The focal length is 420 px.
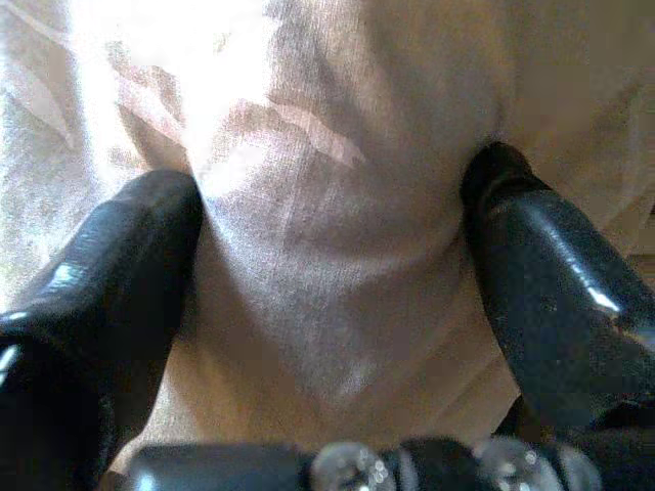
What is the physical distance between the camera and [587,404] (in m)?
0.056

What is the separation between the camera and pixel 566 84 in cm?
8.7

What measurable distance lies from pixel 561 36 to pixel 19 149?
0.118m

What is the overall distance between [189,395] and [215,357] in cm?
1.1

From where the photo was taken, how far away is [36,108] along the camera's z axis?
9.0 centimetres

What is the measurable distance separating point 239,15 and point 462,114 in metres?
0.043

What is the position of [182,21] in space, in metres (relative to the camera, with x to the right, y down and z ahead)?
(-0.027, -0.042, 0.078)

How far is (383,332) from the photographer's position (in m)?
0.079

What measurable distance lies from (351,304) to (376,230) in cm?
1.4

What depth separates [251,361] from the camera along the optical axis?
0.079 m

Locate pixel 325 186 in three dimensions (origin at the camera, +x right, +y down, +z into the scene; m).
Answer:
(0.000, -0.009, 0.070)

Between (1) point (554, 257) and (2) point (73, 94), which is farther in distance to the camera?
(2) point (73, 94)

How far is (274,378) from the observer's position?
79 millimetres

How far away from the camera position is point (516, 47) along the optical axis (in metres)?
0.077

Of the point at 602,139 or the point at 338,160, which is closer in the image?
the point at 338,160

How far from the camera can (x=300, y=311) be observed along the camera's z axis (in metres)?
0.074

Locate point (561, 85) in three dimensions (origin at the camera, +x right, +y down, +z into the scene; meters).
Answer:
(0.051, -0.033, 0.087)

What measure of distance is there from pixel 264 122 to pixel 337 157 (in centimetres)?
1.4

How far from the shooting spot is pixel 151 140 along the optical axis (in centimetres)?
8.6

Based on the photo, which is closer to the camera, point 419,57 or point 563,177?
point 419,57

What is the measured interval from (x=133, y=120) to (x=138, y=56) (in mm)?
13
